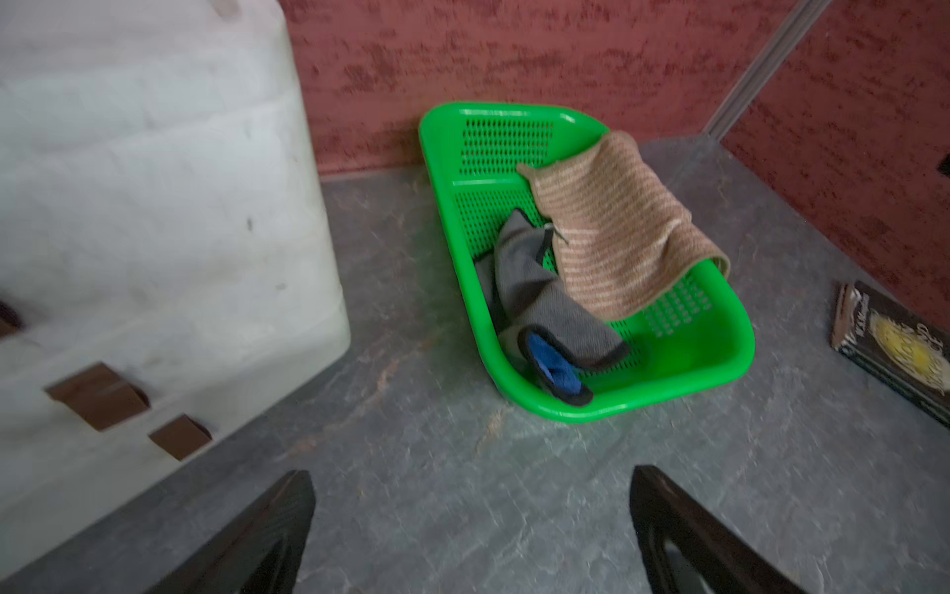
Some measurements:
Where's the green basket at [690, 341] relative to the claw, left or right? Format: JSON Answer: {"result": "right"}
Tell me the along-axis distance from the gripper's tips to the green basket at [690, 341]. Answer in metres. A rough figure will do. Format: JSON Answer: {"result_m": 0.22}
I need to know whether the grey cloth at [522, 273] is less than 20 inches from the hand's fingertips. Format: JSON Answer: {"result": true}
